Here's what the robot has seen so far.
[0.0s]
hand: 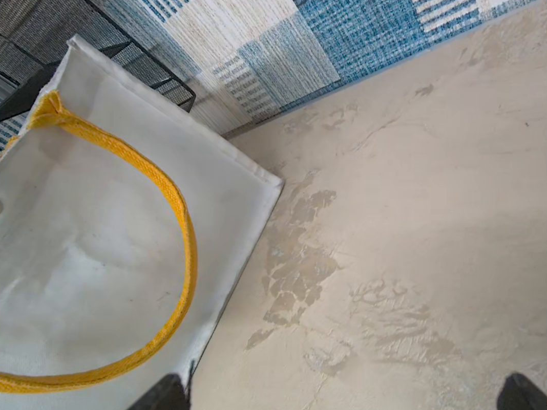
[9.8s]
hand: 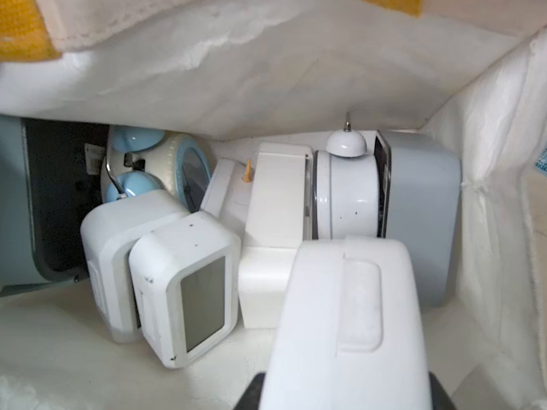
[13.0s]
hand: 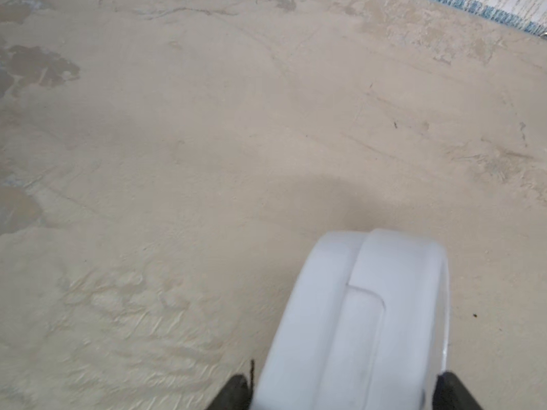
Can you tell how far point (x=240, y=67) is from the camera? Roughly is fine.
Approximately 24 cm.
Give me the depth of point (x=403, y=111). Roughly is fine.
Approximately 24 cm.
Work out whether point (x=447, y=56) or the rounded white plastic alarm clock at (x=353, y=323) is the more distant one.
Point (x=447, y=56).
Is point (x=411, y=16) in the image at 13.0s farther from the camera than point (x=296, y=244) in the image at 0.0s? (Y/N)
N.
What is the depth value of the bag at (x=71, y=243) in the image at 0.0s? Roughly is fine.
Approximately 34 cm.
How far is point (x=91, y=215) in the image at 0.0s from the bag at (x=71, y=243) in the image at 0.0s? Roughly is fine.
Approximately 3 cm.
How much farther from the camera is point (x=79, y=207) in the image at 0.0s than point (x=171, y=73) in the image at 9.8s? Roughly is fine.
17 cm.
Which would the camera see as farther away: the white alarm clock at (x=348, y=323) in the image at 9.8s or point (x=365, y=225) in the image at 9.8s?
Point (x=365, y=225) in the image at 9.8s.
